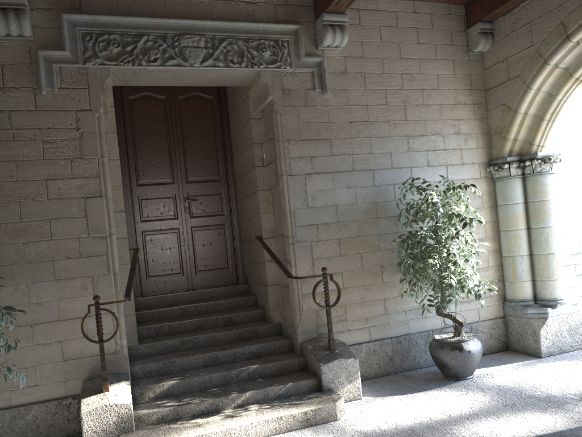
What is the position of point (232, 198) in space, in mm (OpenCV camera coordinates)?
(-579, -428, 5003)

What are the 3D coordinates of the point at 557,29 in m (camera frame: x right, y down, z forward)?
(2.03, -1.62, 3.83)

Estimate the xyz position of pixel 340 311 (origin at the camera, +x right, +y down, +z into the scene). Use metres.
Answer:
(0.40, 0.56, 4.08)

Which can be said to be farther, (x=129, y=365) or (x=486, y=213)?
(x=486, y=213)

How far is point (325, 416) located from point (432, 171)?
91.2 inches

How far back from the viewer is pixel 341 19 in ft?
13.0

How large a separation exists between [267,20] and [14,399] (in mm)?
3275

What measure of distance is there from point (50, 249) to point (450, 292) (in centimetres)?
296

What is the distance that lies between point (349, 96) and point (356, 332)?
194 cm

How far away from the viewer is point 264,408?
3.33 m

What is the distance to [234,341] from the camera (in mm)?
4170

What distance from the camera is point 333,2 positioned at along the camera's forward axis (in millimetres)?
3754

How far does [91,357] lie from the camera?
3461mm

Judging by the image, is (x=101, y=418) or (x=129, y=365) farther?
(x=129, y=365)

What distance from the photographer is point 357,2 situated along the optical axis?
4201 mm

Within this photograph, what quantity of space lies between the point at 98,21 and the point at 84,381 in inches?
98.0

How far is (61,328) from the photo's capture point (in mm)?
3404

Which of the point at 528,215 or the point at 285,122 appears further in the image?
the point at 528,215

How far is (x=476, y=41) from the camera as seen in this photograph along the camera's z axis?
4443mm

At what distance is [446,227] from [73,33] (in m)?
2.98

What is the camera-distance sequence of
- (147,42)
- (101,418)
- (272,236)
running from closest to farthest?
(101,418)
(147,42)
(272,236)

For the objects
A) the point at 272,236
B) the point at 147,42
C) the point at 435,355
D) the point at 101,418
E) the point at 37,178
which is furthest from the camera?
the point at 272,236

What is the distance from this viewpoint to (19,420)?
3291mm
